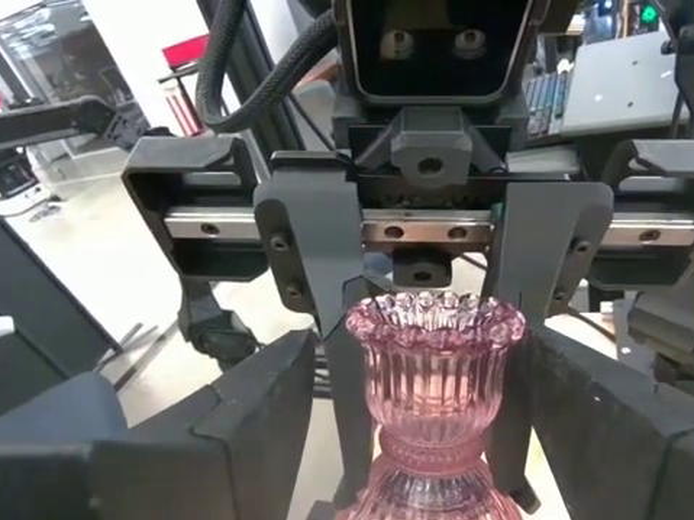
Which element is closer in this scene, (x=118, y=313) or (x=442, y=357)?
(x=442, y=357)

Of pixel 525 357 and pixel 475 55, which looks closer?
pixel 525 357

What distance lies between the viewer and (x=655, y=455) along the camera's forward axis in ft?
0.194

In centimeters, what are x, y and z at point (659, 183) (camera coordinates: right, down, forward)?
(9.3, -2.3, 13.3)

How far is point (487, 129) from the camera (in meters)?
0.129

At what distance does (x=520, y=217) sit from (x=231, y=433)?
0.087 m

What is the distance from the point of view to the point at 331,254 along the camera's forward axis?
12.3 cm

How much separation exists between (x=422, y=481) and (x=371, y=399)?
0.019 m

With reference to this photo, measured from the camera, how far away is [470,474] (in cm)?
9.2

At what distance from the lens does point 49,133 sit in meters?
0.518

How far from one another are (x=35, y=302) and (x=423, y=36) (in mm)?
2283

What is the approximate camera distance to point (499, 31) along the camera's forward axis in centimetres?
11.4

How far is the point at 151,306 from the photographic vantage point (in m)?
2.733

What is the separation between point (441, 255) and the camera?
145mm

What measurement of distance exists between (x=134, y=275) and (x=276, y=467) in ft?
11.007

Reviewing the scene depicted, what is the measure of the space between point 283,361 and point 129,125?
56.0cm

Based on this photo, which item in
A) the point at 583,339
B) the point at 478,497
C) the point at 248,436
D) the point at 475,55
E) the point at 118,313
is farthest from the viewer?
the point at 118,313

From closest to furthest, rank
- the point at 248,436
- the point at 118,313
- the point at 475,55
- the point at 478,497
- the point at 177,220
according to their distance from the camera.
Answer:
the point at 248,436
the point at 478,497
the point at 475,55
the point at 177,220
the point at 118,313

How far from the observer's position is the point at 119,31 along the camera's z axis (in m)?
3.750

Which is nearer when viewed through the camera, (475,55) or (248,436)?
(248,436)

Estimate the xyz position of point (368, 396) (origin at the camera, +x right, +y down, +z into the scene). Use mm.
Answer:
(5, 29, 100)

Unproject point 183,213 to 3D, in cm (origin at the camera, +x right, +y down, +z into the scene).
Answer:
(-4.9, -1.4, 14.5)
